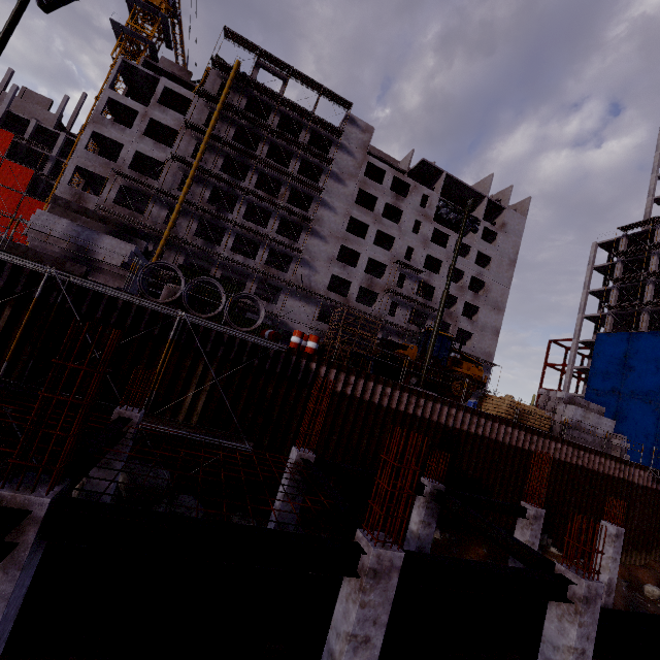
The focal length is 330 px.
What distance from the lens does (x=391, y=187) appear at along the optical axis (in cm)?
4778

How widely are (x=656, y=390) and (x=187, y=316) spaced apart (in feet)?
161

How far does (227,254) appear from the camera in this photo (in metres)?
36.8

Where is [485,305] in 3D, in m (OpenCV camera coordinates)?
(22.82, -3.56, 48.53)

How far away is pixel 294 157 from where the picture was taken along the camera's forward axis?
131 ft

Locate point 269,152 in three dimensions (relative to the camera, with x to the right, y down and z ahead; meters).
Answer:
(-7.65, -22.56, 41.84)

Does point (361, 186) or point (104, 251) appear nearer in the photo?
point (104, 251)

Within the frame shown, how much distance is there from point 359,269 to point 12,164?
53.5m

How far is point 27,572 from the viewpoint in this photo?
398 centimetres

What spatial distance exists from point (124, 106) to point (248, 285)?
896 inches

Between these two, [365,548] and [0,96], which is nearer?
[365,548]

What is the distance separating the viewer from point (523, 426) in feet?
61.5

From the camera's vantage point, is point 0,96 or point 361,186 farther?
point 0,96

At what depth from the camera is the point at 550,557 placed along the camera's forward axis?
53.5ft

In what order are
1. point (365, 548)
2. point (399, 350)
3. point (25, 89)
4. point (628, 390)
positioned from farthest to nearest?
point (25, 89) > point (628, 390) > point (399, 350) > point (365, 548)

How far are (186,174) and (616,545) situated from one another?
144ft

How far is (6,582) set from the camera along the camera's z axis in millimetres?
3703

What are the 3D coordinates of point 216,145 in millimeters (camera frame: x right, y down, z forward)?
(-12723, -20552, 36844)

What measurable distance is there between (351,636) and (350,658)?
1.02 ft

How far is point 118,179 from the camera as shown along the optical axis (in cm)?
3353

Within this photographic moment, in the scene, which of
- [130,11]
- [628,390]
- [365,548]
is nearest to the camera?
[365,548]

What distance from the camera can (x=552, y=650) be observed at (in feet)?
22.3

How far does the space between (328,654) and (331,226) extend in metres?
40.0
